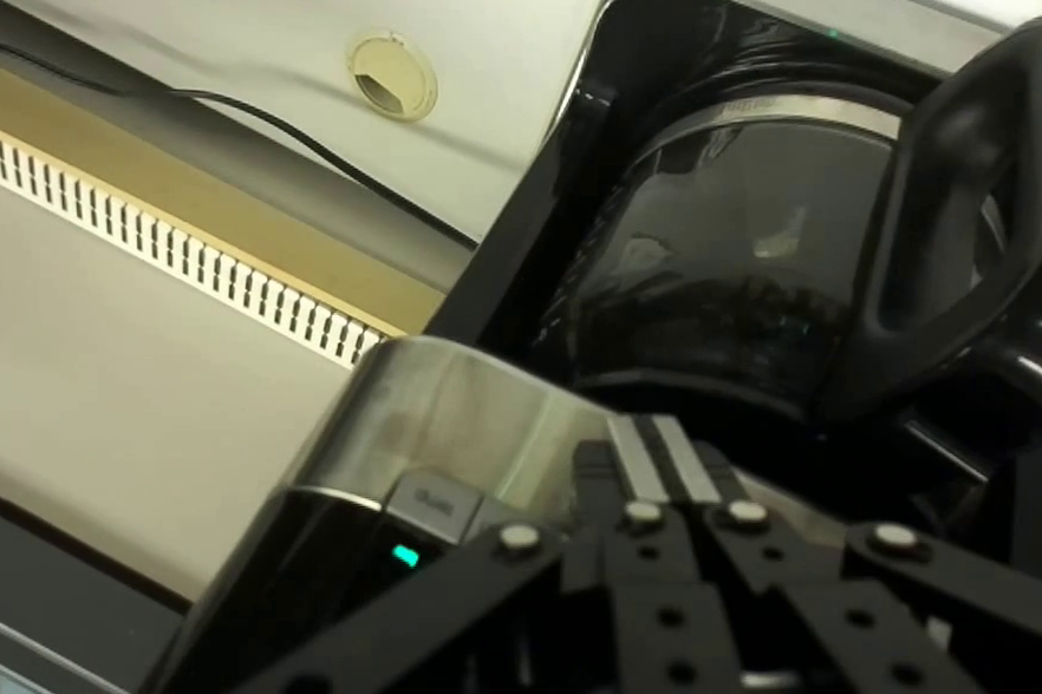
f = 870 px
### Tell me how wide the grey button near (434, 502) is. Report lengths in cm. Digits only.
1.6

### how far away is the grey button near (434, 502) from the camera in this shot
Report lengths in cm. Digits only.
16.7

